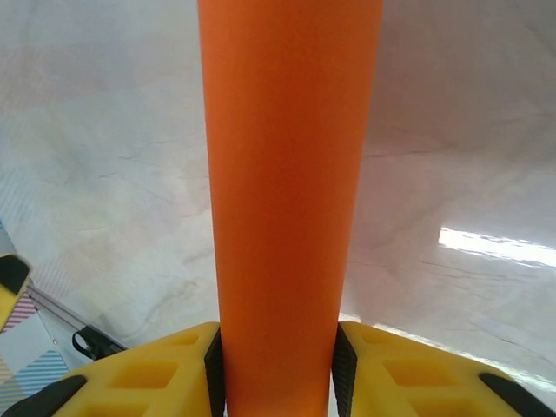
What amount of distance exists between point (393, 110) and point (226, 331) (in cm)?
9.8

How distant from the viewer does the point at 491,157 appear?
0.373 feet

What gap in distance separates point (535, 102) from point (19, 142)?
0.410m

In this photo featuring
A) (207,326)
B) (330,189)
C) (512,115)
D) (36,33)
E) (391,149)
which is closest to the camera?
(330,189)

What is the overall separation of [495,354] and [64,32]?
0.978ft

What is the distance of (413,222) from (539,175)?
4.5 cm

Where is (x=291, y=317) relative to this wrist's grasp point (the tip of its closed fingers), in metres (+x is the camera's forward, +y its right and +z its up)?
(-0.029, 0.002, 0.015)

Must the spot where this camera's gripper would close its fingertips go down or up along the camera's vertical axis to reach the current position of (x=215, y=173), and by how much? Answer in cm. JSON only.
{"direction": "up", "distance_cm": 4.1}

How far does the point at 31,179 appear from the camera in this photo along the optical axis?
0.361 meters

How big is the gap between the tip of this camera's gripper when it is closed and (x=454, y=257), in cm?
8.4

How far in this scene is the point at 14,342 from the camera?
0.606 meters

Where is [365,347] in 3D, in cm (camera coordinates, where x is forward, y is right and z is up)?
(7.2, 1.9, -2.9)

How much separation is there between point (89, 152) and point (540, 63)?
27.8 cm

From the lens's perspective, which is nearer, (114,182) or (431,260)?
(431,260)

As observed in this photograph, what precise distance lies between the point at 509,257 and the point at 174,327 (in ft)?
0.903

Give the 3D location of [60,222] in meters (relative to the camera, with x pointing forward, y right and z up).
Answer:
(0.366, -0.231, -0.014)

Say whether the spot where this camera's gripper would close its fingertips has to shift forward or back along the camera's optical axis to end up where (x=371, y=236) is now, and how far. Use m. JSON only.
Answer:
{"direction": "forward", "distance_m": 0.061}

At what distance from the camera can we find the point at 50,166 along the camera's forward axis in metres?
0.319

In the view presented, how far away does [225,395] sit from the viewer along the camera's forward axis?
0.292 feet

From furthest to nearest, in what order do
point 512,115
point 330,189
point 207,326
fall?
point 512,115 > point 207,326 > point 330,189

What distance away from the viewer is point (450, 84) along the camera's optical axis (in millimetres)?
111

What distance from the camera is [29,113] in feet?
0.976

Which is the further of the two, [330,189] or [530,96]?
[530,96]

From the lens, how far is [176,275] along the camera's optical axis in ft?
0.885

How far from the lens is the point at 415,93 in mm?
118

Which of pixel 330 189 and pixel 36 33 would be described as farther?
pixel 36 33

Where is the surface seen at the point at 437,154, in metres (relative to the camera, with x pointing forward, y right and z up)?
(0.123, 0.059, 0.020)
